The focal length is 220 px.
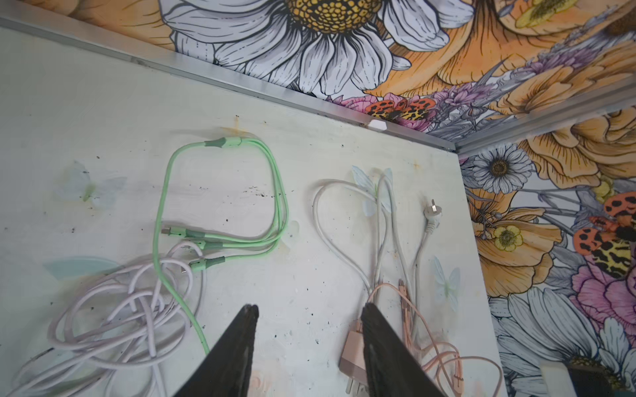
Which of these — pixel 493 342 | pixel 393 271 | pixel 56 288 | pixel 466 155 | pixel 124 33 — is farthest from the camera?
pixel 466 155

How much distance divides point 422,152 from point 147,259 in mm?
519

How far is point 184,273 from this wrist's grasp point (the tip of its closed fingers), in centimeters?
17.9

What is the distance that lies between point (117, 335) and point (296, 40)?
0.34 m

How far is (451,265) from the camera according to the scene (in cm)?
47.5

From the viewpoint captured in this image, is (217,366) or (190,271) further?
(190,271)

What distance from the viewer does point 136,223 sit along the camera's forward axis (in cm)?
20.9

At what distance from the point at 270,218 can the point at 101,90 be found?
0.676 feet

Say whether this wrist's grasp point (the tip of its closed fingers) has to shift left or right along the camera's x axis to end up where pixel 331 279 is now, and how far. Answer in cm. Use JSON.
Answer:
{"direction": "right", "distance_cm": 3.0}

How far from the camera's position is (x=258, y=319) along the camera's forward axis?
0.813ft

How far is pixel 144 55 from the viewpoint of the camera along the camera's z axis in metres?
0.25

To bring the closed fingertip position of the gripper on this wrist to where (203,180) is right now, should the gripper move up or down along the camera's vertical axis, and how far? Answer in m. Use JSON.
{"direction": "up", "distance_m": 0.062}

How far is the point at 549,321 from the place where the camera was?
0.50 metres

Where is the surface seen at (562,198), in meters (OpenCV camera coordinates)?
(0.549, 0.016, 0.487)

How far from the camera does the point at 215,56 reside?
293 millimetres

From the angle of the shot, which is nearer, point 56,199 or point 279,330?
point 56,199

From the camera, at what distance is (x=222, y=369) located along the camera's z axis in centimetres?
6.3

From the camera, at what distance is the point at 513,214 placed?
55.4cm

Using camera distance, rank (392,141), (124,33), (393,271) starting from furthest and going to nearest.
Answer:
(392,141), (393,271), (124,33)

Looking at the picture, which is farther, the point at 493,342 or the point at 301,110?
the point at 493,342

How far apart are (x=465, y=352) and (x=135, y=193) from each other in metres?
0.60

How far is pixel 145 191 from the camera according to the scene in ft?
0.71

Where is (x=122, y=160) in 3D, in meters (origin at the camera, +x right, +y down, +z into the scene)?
(-0.179, -0.027, 0.214)

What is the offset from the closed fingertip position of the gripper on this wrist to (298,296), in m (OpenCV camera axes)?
(-0.014, 0.072, 0.184)

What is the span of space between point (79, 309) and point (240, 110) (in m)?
0.24

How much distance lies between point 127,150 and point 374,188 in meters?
0.34

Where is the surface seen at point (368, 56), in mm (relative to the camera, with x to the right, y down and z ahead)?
(81, -176, 312)
